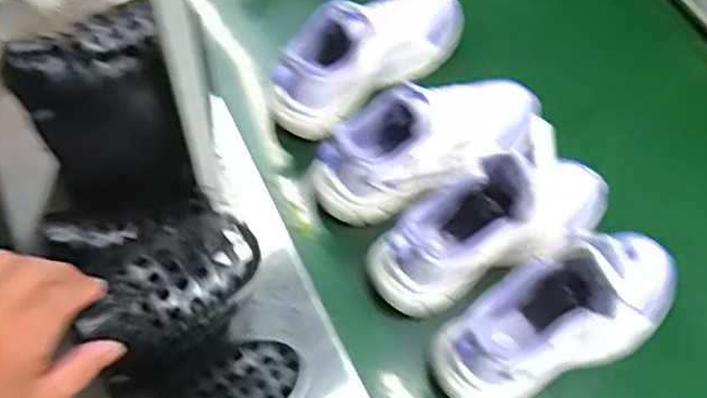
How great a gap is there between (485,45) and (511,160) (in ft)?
0.931

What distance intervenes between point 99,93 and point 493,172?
33.7cm

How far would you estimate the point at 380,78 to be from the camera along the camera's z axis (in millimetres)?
765

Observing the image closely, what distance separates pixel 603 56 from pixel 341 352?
463 mm

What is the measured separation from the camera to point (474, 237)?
2.009 feet

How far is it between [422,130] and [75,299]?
356 millimetres

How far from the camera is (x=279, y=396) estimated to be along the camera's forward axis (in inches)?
21.10

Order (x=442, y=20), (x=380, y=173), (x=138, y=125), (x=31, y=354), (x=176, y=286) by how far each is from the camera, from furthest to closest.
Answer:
(x=442, y=20) → (x=380, y=173) → (x=138, y=125) → (x=176, y=286) → (x=31, y=354)

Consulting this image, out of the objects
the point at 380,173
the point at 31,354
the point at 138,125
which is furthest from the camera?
the point at 380,173

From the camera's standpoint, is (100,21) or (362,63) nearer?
(100,21)

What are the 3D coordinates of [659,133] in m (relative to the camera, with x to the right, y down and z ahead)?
(0.352, -0.075, 0.814)

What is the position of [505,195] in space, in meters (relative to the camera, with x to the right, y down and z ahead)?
(0.135, -0.004, 0.626)

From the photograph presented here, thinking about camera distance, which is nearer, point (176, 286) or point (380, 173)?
point (176, 286)

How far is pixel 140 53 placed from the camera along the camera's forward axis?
1.749ft

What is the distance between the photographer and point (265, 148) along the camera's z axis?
79.4 centimetres

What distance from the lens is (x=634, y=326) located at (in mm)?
650

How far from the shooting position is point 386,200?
693mm

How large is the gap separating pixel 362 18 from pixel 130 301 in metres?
0.397

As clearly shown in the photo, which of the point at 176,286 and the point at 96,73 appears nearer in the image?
the point at 176,286

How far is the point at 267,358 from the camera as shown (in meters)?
0.548

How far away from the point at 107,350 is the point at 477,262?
339mm

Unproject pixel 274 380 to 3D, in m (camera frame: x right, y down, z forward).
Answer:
(-0.061, 0.140, 0.539)

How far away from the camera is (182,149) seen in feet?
2.021
